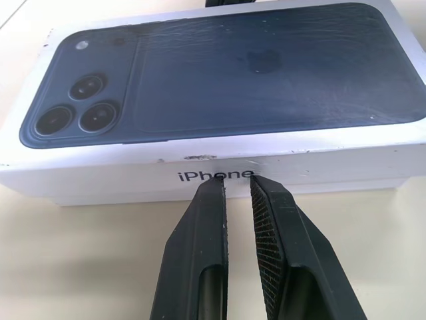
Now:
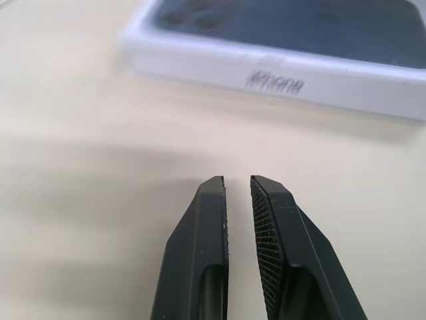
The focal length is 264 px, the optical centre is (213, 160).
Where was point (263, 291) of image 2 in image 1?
on the gripper
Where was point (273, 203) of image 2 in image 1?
on the gripper
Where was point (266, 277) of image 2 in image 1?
on the gripper
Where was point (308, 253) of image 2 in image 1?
on the gripper
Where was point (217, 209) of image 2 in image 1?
on the gripper
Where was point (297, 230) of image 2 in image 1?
on the gripper
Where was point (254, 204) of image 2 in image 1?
on the gripper
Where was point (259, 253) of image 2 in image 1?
on the gripper
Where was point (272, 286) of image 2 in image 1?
on the gripper
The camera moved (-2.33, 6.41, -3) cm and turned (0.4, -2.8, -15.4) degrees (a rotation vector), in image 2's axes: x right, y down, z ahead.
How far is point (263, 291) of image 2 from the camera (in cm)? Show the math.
In image 1: it moves with the camera, so can't triangulate
Depth by eye ≈ 7.3 cm
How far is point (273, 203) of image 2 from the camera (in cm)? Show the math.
In image 1: it moves with the camera, so can't triangulate
Depth by eye ≈ 7.2 cm
